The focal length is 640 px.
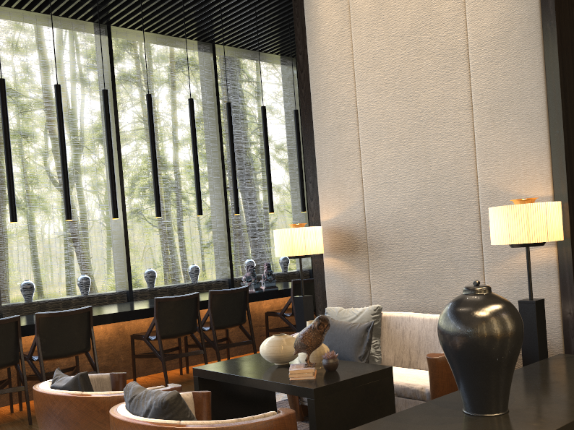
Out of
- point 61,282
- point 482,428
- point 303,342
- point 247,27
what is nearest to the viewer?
point 482,428

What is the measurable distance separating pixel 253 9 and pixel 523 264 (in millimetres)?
5011

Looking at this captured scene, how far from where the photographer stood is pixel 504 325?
2244 millimetres

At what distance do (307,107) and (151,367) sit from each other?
3056mm

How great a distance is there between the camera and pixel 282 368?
350 centimetres

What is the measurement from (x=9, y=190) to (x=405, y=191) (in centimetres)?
345

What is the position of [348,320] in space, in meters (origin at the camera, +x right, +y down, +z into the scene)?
(0.42, 0.72, 4.32)

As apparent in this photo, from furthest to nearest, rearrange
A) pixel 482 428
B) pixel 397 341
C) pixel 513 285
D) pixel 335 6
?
1. pixel 335 6
2. pixel 397 341
3. pixel 513 285
4. pixel 482 428

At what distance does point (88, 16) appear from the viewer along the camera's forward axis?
7417 mm

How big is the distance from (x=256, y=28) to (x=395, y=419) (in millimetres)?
6736

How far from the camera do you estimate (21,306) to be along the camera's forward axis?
6786 mm

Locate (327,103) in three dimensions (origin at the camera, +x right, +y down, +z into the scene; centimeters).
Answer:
(31, -86, 503)

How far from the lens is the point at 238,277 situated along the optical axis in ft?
28.6

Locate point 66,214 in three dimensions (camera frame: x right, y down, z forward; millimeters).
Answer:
(-2050, -5, 5950)

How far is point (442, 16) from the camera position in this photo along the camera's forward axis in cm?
422

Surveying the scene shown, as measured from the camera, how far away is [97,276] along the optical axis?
2095 centimetres

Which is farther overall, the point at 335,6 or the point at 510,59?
the point at 335,6

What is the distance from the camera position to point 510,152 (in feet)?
12.7

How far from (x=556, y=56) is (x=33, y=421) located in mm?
4384

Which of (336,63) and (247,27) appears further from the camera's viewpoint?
(247,27)

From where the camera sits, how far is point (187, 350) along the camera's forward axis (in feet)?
20.5

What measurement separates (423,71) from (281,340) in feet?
6.75

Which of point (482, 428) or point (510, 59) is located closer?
point (482, 428)
